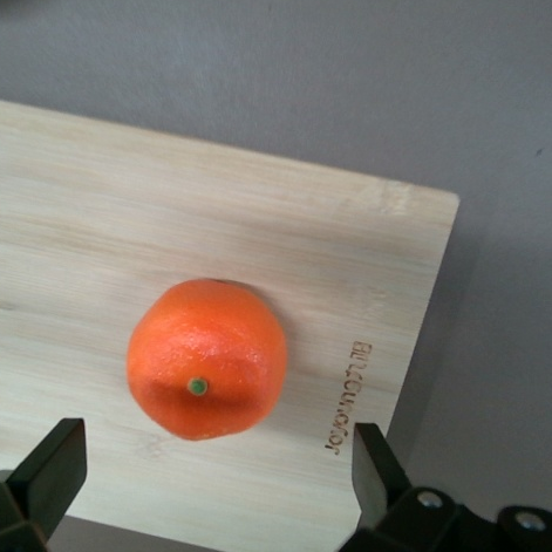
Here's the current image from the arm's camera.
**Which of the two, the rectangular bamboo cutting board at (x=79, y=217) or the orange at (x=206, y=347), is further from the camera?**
The rectangular bamboo cutting board is further.

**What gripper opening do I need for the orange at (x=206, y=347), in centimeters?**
My estimate is 7.3 centimeters.

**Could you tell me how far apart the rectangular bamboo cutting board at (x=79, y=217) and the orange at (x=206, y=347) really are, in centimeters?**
The distance is about 10.4 centimeters.

